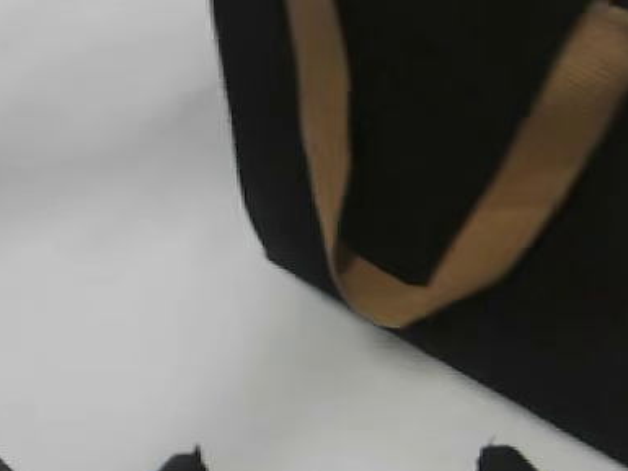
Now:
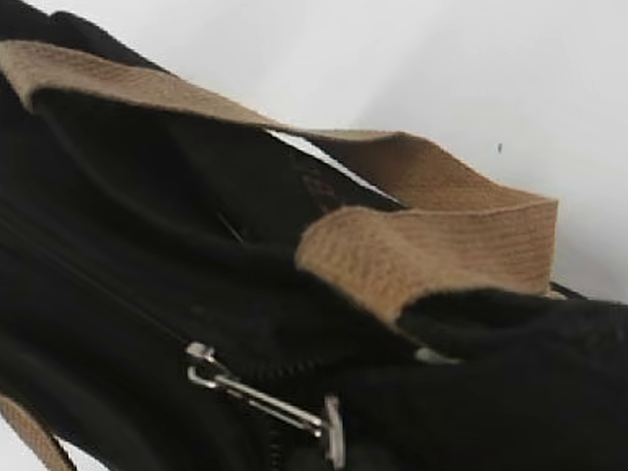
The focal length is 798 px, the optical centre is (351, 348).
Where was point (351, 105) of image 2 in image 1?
hidden
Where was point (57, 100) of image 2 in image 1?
out of view
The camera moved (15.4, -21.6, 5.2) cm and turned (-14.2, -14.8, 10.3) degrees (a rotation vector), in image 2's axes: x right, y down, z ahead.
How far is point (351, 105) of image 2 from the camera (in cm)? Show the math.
In image 1: hidden, so can't triangulate
Depth by eye ≈ 37.3 cm
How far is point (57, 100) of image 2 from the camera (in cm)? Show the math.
In image 1: out of view, so can't triangulate
Depth by eye ≈ 19.3 cm
